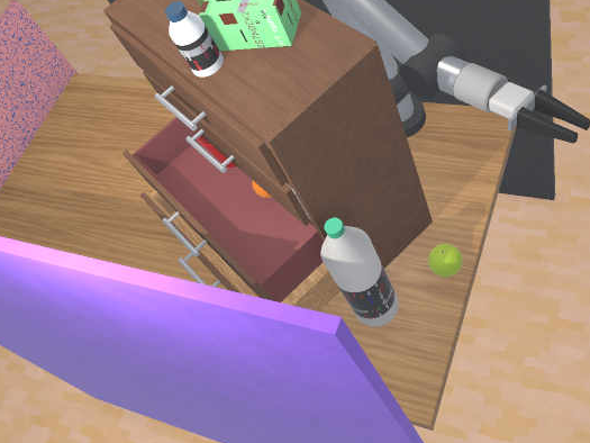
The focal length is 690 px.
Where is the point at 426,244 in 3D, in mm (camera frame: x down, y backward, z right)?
(46, -1387, 264)

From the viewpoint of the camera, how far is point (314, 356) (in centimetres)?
82.5

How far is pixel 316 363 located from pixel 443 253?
0.527 meters

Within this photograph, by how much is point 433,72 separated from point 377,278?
36.9 cm

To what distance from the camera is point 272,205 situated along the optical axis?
54.40 inches

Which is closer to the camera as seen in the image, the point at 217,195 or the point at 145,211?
the point at 217,195

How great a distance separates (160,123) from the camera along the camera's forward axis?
1.824 metres

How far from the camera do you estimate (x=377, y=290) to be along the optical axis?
1.223m

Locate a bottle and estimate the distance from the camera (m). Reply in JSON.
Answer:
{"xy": [193, 41], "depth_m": 1.027}

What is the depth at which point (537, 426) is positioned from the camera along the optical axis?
1.899 meters

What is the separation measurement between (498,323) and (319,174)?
1.211 metres

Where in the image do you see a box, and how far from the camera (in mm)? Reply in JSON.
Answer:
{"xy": [251, 14], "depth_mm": 1018}

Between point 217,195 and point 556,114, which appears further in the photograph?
point 217,195

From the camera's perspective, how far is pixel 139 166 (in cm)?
141.0

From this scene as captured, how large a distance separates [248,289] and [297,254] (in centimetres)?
26.6

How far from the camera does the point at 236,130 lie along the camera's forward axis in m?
1.036

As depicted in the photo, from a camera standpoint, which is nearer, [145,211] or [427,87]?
[427,87]

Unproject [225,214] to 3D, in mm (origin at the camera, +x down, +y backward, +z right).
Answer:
(-15, -1409, -142)

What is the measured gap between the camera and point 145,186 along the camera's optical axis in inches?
67.80
